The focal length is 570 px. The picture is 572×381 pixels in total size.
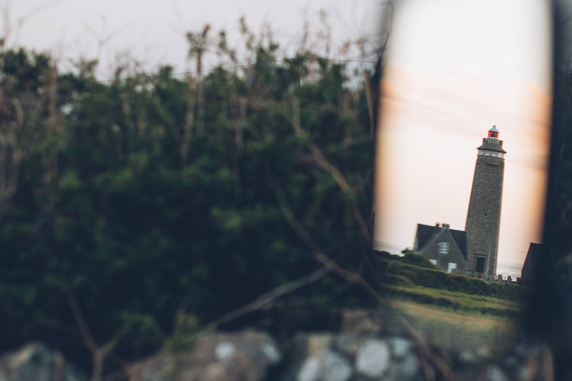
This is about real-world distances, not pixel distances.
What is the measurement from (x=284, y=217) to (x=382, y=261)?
3.02 feet

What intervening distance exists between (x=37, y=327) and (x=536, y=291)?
4.00 m

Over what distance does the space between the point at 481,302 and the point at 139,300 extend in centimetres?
283

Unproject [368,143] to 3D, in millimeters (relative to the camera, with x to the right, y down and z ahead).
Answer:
(688, -391, 4765)

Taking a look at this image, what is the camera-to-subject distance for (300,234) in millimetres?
4548

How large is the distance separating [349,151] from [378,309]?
51.8 inches

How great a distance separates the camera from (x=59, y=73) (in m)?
4.87

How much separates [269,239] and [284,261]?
0.21 meters

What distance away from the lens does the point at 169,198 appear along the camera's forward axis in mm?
4459

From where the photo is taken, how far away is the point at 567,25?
503 cm

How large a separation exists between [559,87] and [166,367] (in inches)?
164

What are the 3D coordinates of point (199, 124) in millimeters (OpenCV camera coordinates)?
(-679, -521, 4640)

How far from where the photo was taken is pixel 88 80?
15.8ft

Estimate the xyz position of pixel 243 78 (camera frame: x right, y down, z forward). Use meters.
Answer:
(-0.36, -0.96, 4.97)

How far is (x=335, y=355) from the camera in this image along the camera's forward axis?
4.28 m

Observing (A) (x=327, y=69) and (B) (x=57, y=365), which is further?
(A) (x=327, y=69)

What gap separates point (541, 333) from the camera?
4706mm

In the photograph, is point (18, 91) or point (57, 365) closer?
point (57, 365)

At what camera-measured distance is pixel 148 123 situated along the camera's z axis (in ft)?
15.1

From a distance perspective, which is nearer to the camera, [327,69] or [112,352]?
[112,352]

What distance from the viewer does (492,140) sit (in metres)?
5.11
